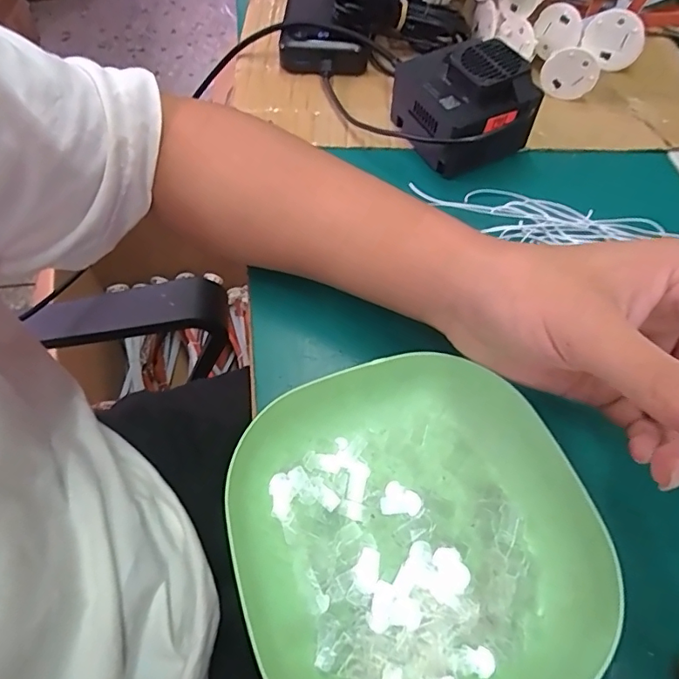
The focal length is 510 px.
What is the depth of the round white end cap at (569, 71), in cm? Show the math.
Endpoints: (539, 74), (600, 74)
Real span ≈ 4.5 cm
Apparent span = 600 − 539 = 61 px
Distance from the camera = focal length × real span ÷ apparent span = 510 × 4.5 ÷ 61 = 37.6 cm
